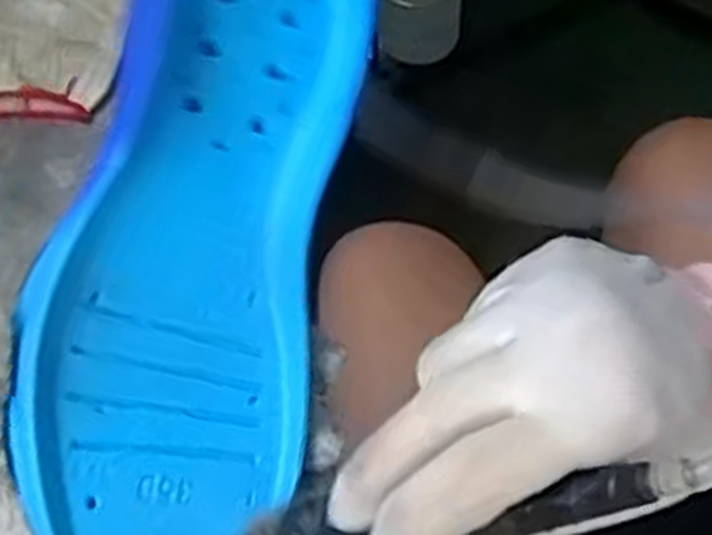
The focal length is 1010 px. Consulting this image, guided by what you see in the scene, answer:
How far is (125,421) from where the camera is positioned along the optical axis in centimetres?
31.7

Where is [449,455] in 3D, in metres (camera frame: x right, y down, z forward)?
(0.024, 0.048, 0.259)

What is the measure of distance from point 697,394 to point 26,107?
1.525 feet

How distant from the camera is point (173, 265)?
0.329m

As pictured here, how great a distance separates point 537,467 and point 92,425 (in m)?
0.138

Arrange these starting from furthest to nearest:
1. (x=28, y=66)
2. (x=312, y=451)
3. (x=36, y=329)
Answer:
1. (x=28, y=66)
2. (x=312, y=451)
3. (x=36, y=329)

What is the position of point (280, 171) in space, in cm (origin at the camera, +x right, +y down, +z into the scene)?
(-2.6, -3.3, 34.4)

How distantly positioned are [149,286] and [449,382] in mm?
107

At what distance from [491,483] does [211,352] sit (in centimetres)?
11.6

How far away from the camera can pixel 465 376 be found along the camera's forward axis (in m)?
0.271

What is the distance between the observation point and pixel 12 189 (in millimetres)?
590

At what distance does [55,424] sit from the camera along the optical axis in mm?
305

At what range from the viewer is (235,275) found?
0.337m

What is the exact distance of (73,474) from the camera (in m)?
0.306

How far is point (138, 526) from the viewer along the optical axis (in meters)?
0.314

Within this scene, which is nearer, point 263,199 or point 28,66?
point 263,199

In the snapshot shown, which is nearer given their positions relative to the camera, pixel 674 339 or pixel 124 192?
pixel 674 339

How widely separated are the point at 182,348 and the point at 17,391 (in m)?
0.051

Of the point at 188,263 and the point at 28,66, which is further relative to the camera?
the point at 28,66

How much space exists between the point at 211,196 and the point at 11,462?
3.95 inches

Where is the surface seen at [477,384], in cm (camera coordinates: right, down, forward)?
(3.2, 3.1, 26.7)

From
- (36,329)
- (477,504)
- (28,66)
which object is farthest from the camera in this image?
(28,66)

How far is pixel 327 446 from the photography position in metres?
0.344
